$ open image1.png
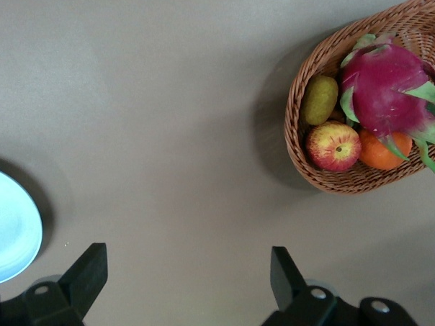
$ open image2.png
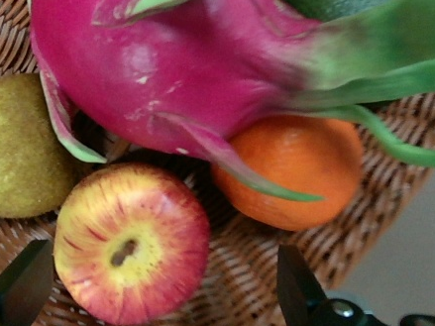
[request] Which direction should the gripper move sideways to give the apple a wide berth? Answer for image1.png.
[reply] left
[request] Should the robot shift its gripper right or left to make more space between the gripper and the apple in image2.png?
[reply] right
